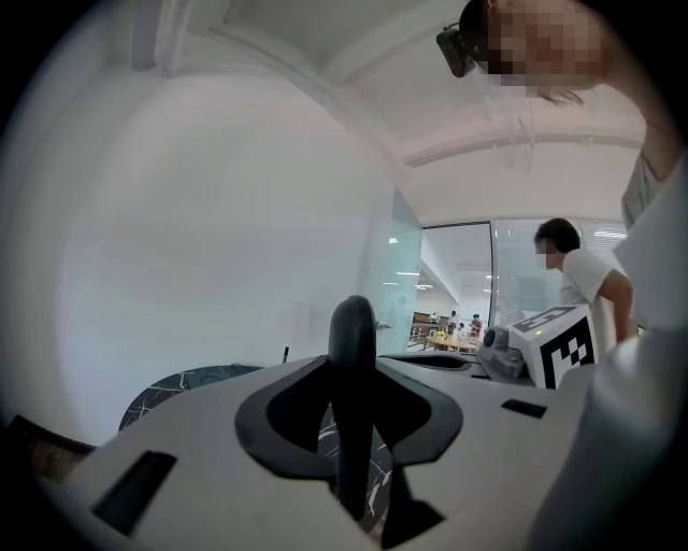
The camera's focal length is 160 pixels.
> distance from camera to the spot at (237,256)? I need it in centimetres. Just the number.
64.3
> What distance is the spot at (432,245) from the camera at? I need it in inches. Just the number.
98.0
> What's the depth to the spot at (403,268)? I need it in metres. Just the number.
1.588
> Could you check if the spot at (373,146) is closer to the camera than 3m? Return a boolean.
true
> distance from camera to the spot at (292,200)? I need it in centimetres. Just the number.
81.5
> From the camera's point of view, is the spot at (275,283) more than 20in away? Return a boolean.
true
